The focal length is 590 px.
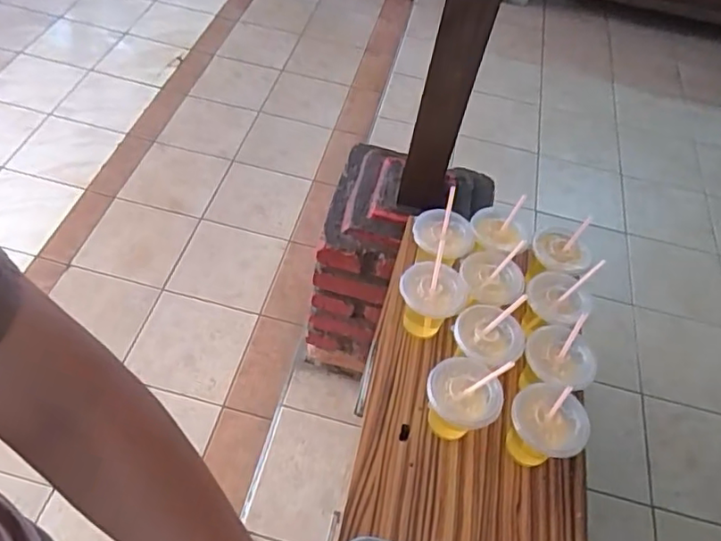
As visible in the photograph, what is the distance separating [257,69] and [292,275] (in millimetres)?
1005

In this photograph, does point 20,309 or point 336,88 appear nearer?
point 20,309

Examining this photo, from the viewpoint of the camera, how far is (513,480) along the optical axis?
2.499 ft

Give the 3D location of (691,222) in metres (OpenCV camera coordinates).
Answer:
(1.094, -0.158, 1.996)

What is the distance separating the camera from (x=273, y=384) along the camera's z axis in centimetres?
153.9

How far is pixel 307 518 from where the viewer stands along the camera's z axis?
126.5cm

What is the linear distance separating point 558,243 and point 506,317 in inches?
7.70

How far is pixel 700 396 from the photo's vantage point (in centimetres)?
155.7

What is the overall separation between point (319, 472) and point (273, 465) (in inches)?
4.09

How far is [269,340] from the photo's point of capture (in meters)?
1.643

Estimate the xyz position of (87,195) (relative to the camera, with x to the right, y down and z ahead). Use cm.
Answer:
(-86.6, -23.6, 182.8)

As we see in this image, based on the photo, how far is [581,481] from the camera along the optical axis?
0.750 m

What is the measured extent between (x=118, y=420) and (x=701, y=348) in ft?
5.622

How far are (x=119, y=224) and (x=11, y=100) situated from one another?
28.26 inches

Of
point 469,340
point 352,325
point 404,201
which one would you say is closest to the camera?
point 469,340

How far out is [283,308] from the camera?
1.723 meters

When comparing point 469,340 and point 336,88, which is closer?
point 469,340

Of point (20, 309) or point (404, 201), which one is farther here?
point (404, 201)

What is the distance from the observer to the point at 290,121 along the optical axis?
7.196 feet

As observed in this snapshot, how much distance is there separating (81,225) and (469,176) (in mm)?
1187

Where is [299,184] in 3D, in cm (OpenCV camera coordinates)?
(-21.2, -29.7, 202.2)

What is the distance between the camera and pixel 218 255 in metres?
1.798

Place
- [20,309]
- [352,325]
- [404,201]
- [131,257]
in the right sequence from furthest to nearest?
[131,257] > [352,325] > [404,201] > [20,309]
